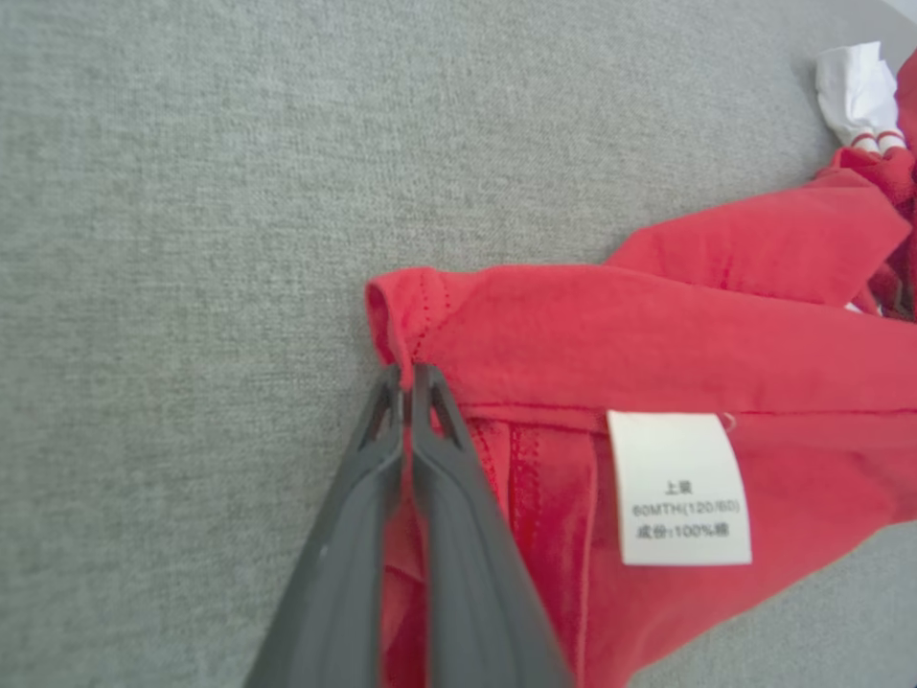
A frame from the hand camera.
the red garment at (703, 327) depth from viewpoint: 4 inches
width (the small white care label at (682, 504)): 1 inch
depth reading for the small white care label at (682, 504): 4 inches
